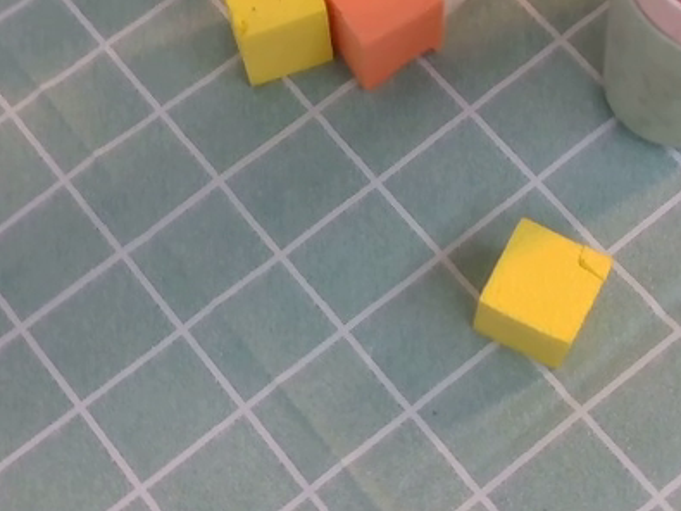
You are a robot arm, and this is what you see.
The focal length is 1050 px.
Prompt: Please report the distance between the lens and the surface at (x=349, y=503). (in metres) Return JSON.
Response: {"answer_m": 0.370}

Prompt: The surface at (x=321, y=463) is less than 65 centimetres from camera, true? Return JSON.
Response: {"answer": true}

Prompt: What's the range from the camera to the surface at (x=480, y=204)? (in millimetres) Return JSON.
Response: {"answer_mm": 408}

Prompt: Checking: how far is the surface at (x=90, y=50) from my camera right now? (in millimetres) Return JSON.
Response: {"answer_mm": 444}

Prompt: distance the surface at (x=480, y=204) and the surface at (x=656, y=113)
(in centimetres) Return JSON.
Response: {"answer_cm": 7.2}

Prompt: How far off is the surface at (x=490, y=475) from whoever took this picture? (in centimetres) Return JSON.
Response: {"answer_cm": 37.0}

